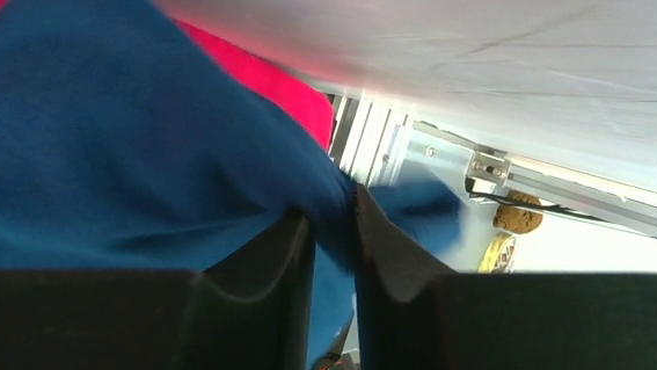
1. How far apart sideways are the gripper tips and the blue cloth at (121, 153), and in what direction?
Left: 2.7 inches.
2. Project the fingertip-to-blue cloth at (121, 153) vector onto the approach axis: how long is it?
0.3 inches.
